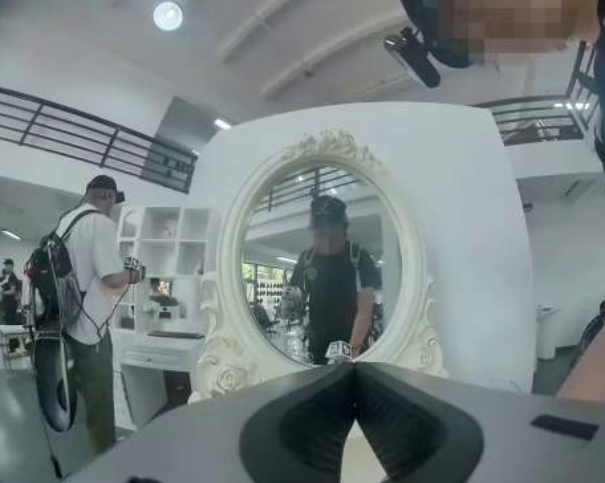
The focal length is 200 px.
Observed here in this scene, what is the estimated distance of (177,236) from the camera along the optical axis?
2047 mm

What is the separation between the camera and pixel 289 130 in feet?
6.229

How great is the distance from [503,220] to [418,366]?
2.483 ft

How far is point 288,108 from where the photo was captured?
5.040 meters

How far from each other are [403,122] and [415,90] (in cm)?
414.3

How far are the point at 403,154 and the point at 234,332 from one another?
118.4 centimetres

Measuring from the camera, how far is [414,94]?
11.836 ft

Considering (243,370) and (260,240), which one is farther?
(260,240)

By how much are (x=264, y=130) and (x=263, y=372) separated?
8.166ft

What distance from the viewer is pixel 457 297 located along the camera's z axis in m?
0.676

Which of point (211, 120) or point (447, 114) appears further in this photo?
point (211, 120)

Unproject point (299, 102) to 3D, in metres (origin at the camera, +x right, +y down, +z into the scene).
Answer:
(-0.214, -3.661, 4.869)

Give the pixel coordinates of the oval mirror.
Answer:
(320, 264)

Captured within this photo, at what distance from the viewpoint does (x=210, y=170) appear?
319.3 cm

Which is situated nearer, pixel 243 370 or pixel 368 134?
pixel 243 370

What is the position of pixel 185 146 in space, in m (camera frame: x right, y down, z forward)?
(-2.618, -2.096, 4.099)

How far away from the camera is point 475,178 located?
2.413 feet

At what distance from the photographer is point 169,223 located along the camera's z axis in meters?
2.147
